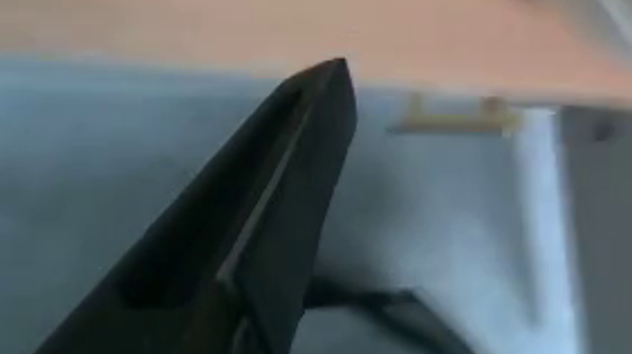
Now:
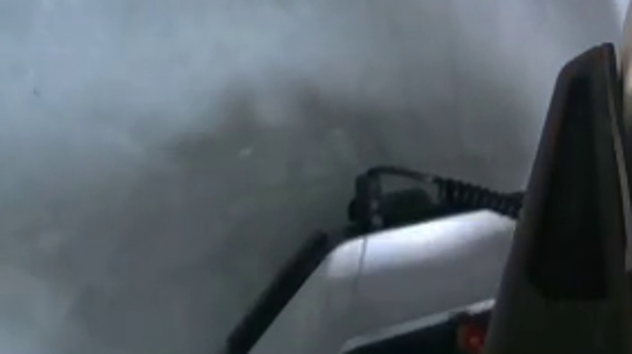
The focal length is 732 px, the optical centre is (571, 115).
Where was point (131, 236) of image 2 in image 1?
out of view
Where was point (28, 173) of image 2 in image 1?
out of view
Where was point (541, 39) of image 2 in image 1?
[433, 147]
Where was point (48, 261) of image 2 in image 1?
out of view
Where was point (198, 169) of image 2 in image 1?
[70, 235]
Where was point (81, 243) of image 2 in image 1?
out of view
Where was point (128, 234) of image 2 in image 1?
out of view
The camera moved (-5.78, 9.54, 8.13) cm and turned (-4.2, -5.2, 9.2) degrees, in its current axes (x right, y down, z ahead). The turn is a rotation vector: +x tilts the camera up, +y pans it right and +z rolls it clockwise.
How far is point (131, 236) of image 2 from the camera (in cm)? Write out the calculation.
In image 1: out of view, so can't triangulate
Estimated depth ≈ 75.1 cm
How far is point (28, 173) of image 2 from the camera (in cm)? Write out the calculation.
In image 1: out of view, so can't triangulate
Estimated depth ≈ 70.2 cm
